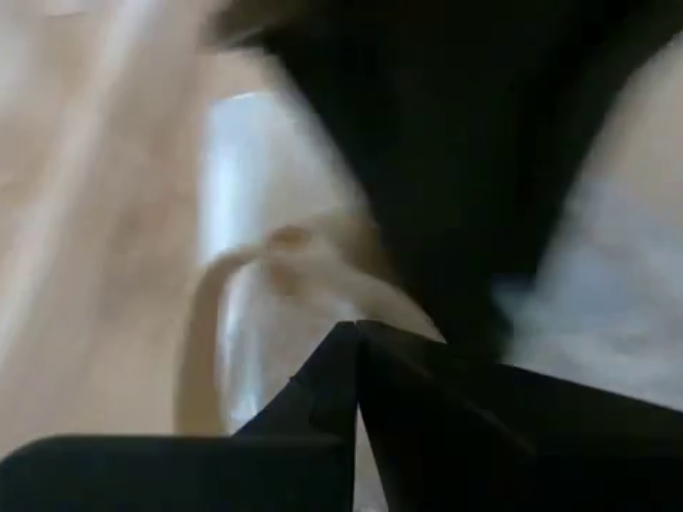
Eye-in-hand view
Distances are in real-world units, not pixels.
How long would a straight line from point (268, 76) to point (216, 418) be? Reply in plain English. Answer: The distance is about 0.141 metres.
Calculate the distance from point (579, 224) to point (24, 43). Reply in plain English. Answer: That's roughly 0.281 metres.
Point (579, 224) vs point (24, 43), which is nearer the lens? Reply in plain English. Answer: Point (579, 224), I think.
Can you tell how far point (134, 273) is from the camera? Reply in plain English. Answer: Roughly 0.166 metres from the viewpoint.
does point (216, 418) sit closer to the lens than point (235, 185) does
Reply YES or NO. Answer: YES
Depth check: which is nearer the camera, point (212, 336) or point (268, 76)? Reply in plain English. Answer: Point (212, 336), I think.
